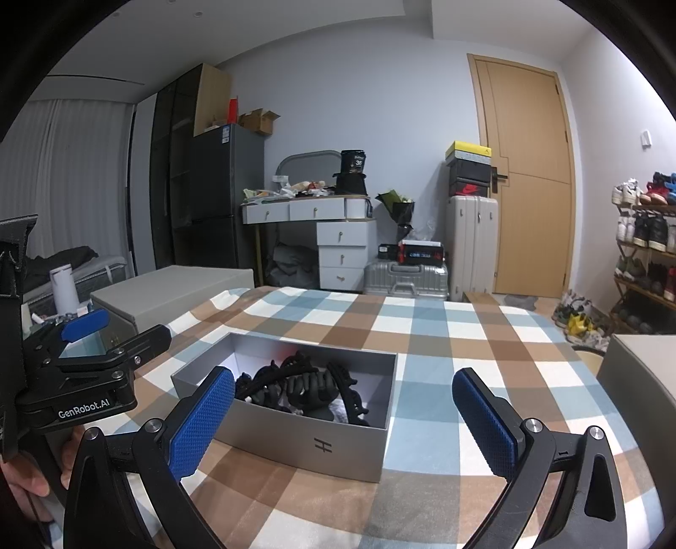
> What distance is the spot at pixel (363, 96) from the camera at? Roughly is fine.
170 centimeters
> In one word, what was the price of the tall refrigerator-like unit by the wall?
Unknown
> How far does the box @ (304, 448) lie from the point of view of this shot? Roughly is fine.
16 centimeters
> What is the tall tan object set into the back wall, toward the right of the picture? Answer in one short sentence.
It is a closed door.
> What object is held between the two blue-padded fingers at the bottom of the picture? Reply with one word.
Nothing
> How far does the spot @ (304, 389) lie from the point of view of this shot? Roughly is fine.
21 centimeters
